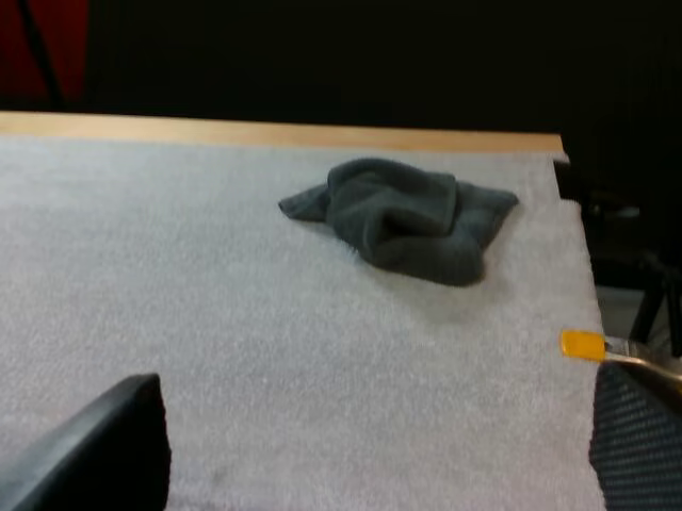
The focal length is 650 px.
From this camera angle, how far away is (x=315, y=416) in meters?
0.501

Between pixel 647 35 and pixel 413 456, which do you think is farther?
pixel 647 35

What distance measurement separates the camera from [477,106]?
1132mm

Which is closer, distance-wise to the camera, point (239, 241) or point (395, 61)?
point (239, 241)

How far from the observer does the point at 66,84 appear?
4.381 ft

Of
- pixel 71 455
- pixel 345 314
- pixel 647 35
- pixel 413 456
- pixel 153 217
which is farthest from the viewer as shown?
pixel 647 35

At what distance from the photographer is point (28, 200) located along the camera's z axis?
71.9 cm

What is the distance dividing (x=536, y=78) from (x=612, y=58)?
0.407 feet

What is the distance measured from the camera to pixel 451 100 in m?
1.131

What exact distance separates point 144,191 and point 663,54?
2.818 ft

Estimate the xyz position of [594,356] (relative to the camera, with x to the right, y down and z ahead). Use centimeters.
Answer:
(20.2, 7.5, 53.7)

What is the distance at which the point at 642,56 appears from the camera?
107.4 cm

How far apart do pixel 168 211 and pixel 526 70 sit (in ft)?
2.229

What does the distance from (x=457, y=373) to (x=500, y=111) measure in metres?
0.726

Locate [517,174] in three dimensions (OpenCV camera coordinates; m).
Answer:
(0.191, -0.104, 0.739)

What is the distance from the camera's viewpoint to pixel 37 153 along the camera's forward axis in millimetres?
786

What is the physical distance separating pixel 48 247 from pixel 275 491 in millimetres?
368

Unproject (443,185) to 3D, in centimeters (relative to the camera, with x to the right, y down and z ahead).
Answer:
(9.8, -8.3, 67.1)

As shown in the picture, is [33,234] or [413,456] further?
[33,234]

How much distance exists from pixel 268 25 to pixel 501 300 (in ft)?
2.428

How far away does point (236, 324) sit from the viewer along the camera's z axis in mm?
575

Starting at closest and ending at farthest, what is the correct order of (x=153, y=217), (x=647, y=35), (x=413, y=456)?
(x=413, y=456)
(x=153, y=217)
(x=647, y=35)

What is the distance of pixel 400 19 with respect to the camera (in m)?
1.065
